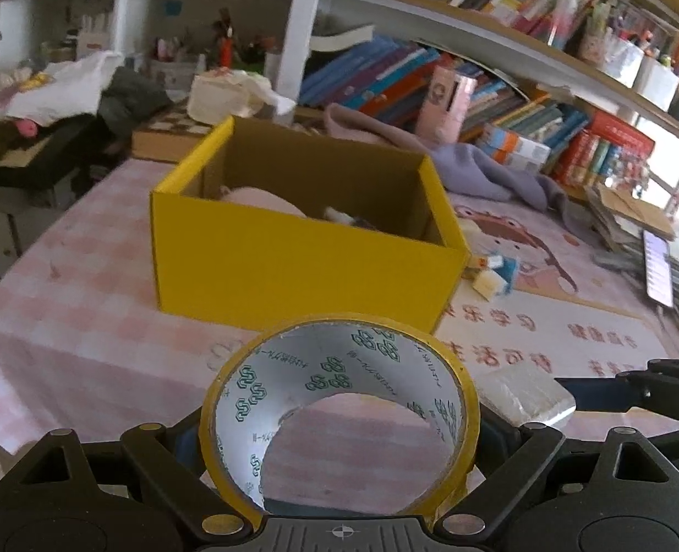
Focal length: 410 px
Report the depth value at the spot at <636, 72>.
Estimated at 0.61 meters.

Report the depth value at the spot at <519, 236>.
Estimated at 0.63 meters.

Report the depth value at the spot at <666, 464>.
Estimated at 0.06 meters.

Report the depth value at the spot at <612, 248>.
Estimated at 0.70 meters.

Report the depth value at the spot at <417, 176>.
Estimated at 0.47 meters.

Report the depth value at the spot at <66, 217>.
Estimated at 0.41 meters.

